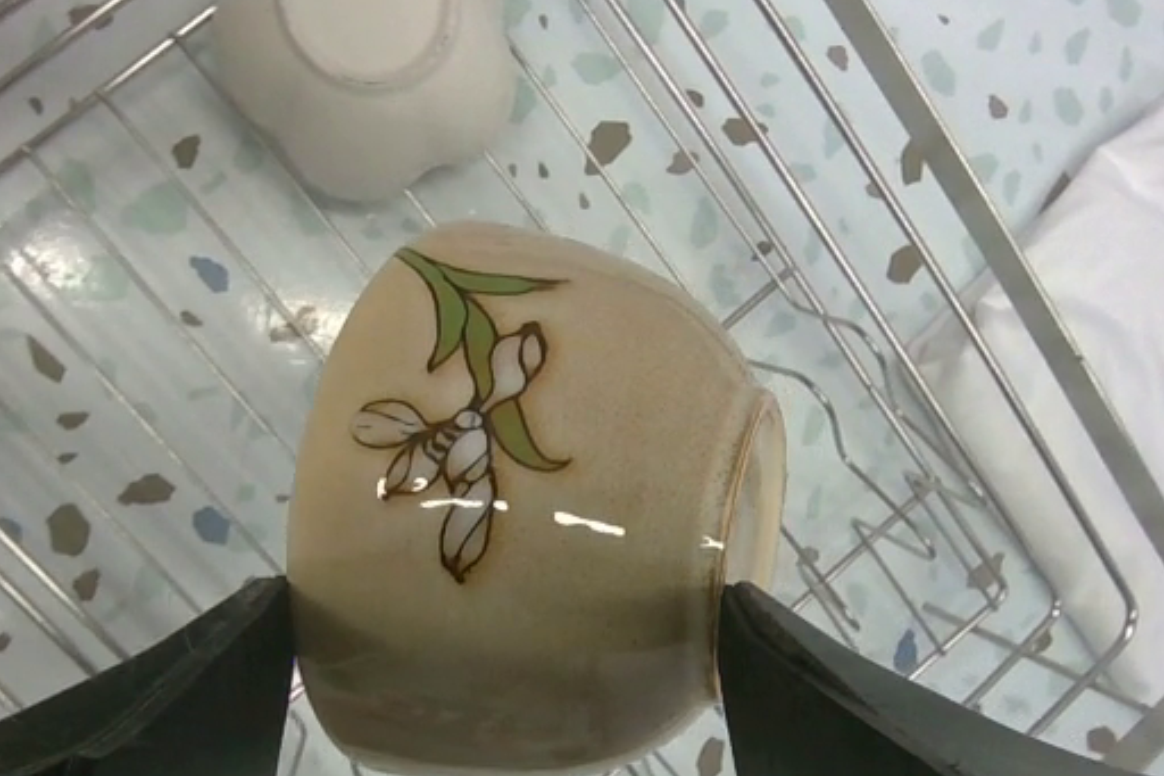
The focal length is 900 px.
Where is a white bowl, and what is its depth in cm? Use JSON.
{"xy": [362, 44], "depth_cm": 26.2}
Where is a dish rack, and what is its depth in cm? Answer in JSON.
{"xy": [57, 299], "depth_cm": 31.1}
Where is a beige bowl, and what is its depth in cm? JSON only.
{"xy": [537, 481], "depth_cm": 12.8}
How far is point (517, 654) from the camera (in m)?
0.130
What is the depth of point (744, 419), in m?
0.136
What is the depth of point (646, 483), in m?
0.129
